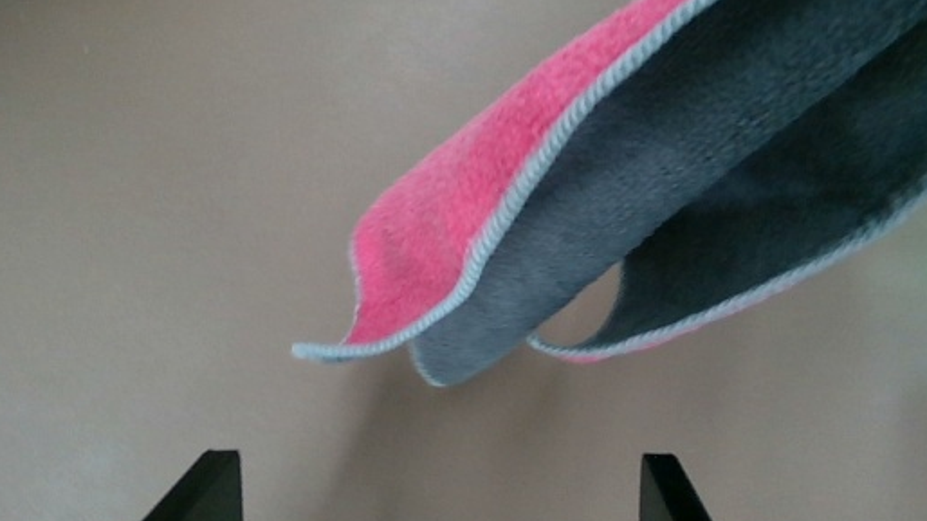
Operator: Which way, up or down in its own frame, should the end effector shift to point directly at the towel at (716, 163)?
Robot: up
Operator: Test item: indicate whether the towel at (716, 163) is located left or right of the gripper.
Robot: right
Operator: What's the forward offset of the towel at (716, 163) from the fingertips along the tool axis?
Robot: 2.5 in
